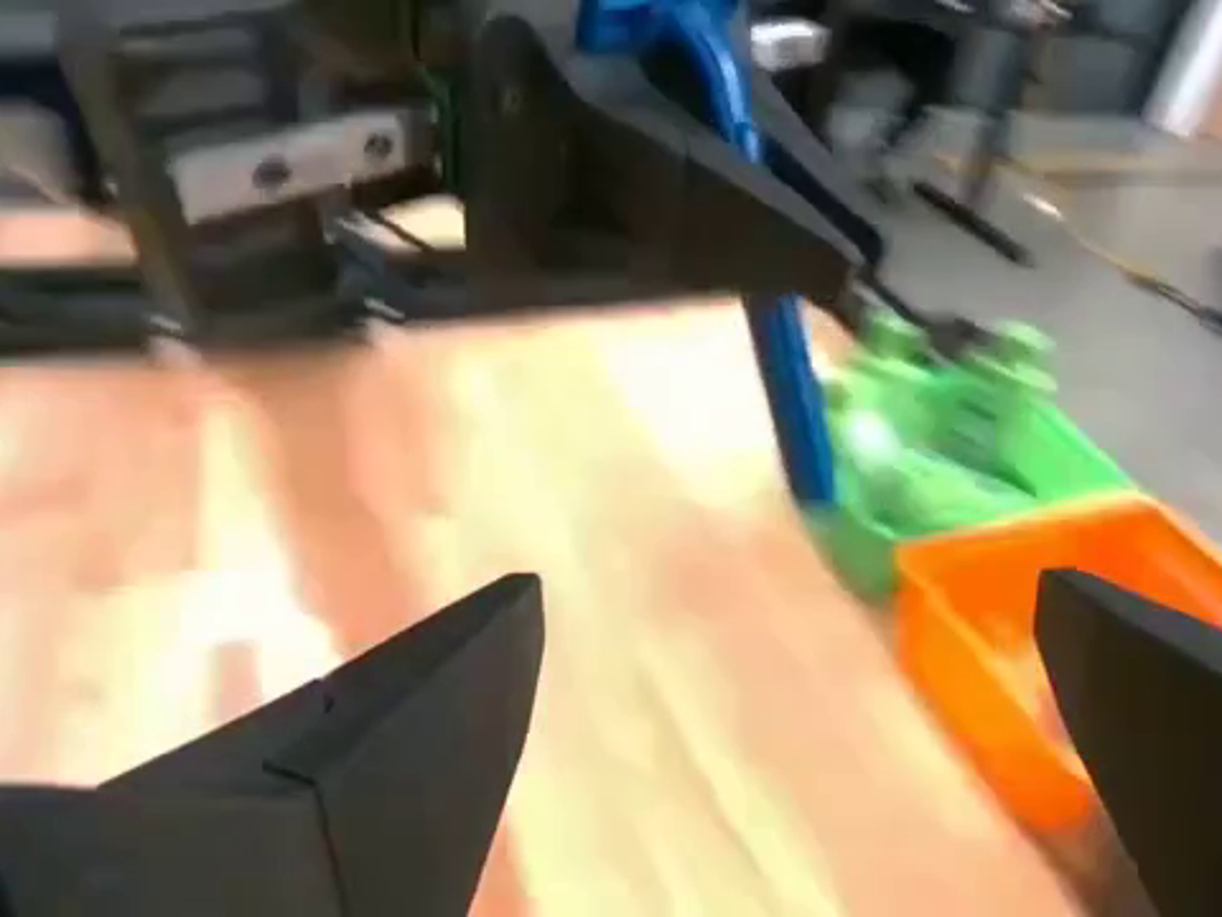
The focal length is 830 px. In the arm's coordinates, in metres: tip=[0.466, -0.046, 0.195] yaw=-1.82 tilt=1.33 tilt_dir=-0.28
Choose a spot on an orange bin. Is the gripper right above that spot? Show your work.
Orange bin: pixel (1108, 536)
Spot straight below the gripper: below the picture
Gap right in the picture ≈ 0.195 m
Gap up in the picture ≈ 0.229 m
Picture right, in the arm's axes = (cos(yaw), sin(yaw)) = (cos(-1.82), sin(-1.82)) = (-0.247, -0.969)
Picture up, in the arm's axes = (-sin(yaw), cos(yaw)) = (0.969, -0.247)
Move = gap right · picture right + gap up · picture up = 0.195 · (-0.247, -0.969) + 0.229 · (0.969, -0.247) = (0.174, -0.246) m
Target = tip + move = (0.466, -0.046) + (0.174, -0.246) = (0.640, -0.292) m
Distance to move = √(0.174² + (-0.246)²) = 0.301 m
Lined up (within 0.02 m)? 0.301 ≥ 0.02, so no
